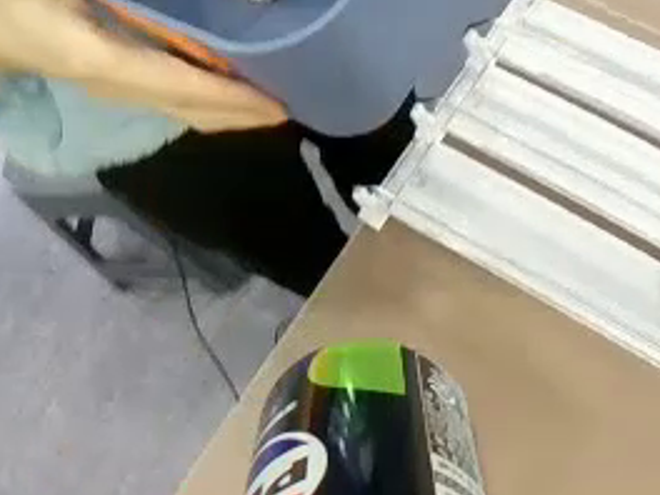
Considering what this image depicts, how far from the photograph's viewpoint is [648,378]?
0.580 m

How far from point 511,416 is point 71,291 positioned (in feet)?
4.524

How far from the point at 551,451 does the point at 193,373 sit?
116.4cm

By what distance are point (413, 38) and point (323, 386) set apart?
24.0 cm

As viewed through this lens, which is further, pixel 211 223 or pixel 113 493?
pixel 113 493

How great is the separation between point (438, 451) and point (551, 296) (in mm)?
478

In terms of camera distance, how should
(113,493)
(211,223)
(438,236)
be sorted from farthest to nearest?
(113,493), (211,223), (438,236)

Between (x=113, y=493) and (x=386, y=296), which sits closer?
(x=386, y=296)

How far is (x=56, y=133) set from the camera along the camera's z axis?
0.652 meters

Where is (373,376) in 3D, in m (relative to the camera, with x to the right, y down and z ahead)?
(0.008, 0.025, 0.174)

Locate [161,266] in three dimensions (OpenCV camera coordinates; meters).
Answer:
(-0.335, 0.035, 1.764)

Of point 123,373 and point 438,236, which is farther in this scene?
point 123,373

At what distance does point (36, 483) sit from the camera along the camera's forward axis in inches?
66.26

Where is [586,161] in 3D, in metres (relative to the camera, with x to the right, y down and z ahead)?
(0.187, -0.065, 0.640)

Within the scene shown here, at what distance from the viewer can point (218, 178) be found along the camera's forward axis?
2.864ft

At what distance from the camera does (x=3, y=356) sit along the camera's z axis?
5.935ft

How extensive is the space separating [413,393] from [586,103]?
537mm

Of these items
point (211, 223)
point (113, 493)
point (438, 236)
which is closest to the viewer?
point (438, 236)

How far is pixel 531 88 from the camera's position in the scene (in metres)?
0.674

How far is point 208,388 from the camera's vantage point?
1.652 metres

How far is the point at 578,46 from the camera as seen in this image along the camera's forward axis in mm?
673

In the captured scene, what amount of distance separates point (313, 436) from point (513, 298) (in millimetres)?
489

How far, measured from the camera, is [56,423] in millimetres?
1716
